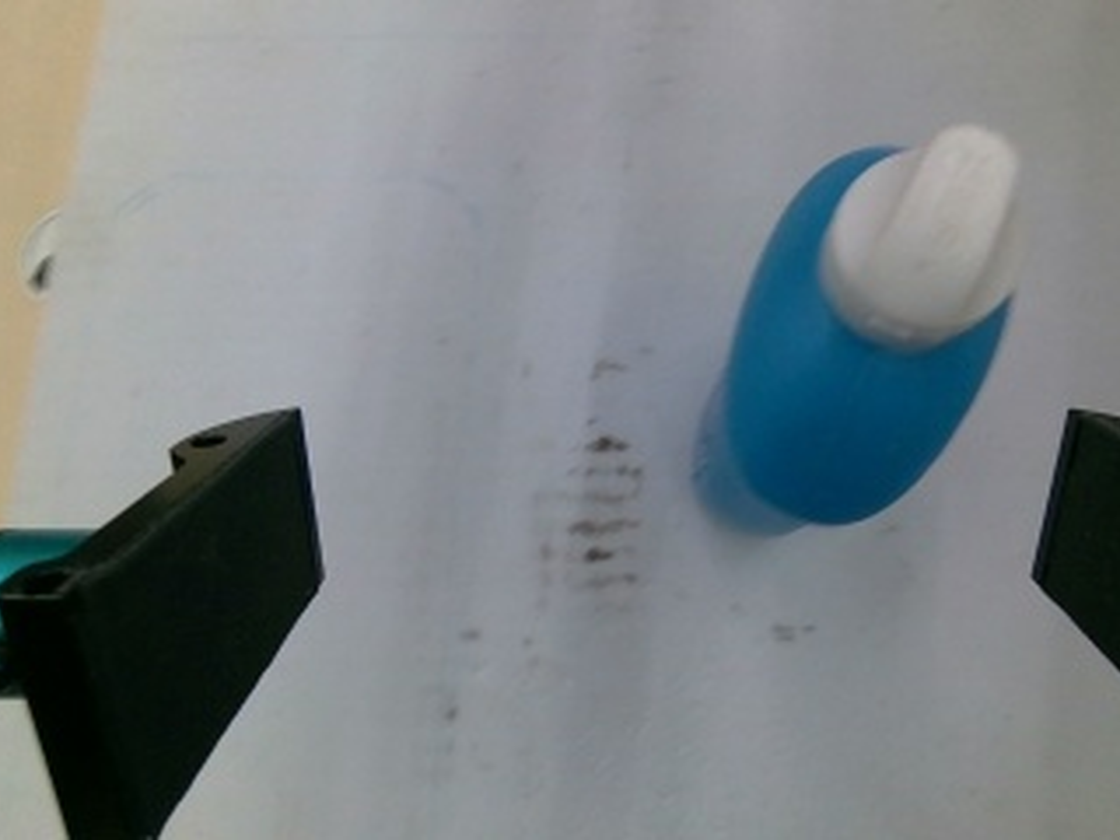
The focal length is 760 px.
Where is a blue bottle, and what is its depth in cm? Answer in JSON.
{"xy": [880, 288], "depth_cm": 12.9}
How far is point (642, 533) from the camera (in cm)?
31.2
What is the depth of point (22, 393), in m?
0.361
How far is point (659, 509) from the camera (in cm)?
31.3
